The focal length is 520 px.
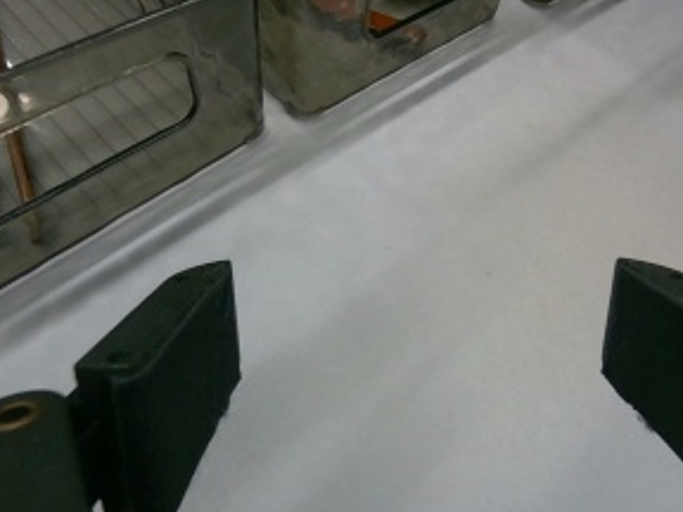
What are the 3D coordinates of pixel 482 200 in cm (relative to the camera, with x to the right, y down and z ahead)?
(6.5, -2.5, 23.1)

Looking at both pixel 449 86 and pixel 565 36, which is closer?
pixel 449 86

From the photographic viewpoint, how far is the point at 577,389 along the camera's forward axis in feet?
0.619

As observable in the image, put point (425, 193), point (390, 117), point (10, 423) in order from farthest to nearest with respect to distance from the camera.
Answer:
point (390, 117)
point (425, 193)
point (10, 423)

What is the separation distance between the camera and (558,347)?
0.646 feet

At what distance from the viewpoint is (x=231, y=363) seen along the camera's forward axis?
0.319 feet

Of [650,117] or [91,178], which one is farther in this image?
[650,117]

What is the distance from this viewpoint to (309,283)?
20.4 cm

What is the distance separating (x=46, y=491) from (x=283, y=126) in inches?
8.14

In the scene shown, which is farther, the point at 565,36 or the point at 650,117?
the point at 565,36

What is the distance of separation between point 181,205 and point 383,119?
4.04 inches

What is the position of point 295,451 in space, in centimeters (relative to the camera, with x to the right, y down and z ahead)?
(-1.5, 6.5, 17.2)

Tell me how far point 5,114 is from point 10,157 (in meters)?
0.081

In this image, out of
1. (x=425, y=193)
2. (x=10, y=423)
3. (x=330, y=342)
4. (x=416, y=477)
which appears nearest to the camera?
(x=10, y=423)

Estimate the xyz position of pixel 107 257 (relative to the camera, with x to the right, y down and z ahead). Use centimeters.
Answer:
(-8.8, 0.0, 20.3)

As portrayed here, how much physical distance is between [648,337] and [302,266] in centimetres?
14.1

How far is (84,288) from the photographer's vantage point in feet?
0.643

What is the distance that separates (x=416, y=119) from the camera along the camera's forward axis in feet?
0.826

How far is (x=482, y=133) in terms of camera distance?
251mm

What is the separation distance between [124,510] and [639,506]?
17.3cm

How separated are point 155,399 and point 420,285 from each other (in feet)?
0.487

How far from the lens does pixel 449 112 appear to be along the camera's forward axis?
256 millimetres

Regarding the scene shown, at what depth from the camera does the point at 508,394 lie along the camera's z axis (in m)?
0.186
